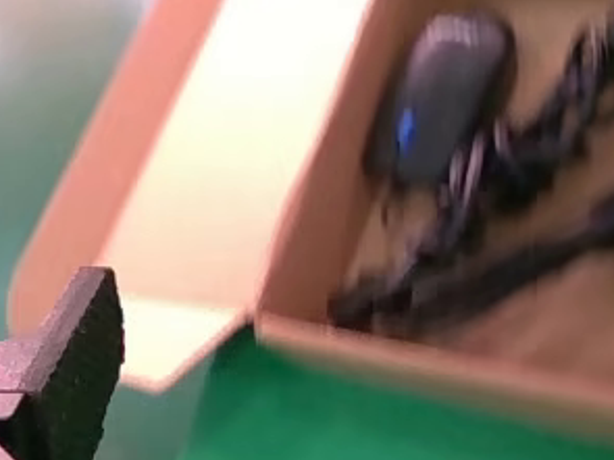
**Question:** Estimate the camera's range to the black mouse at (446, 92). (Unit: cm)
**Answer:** About 45.1 centimeters

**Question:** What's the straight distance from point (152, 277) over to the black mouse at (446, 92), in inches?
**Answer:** About 7.7 inches

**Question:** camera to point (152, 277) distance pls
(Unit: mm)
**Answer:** About 521 millimeters

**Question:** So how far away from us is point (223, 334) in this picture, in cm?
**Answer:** About 44.9 centimeters

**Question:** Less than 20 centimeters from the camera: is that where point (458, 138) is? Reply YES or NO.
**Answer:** NO

